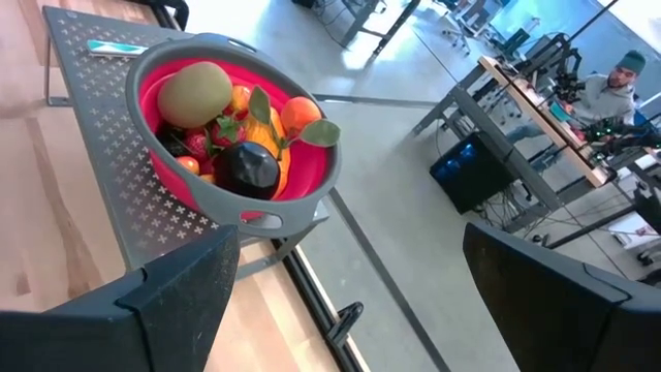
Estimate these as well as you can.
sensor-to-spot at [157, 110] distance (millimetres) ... 305
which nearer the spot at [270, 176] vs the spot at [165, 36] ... spot at [270, 176]
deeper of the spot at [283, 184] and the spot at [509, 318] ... spot at [283, 184]
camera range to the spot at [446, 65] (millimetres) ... 4888
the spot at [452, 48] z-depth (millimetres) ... 5210
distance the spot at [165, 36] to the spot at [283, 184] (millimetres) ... 269
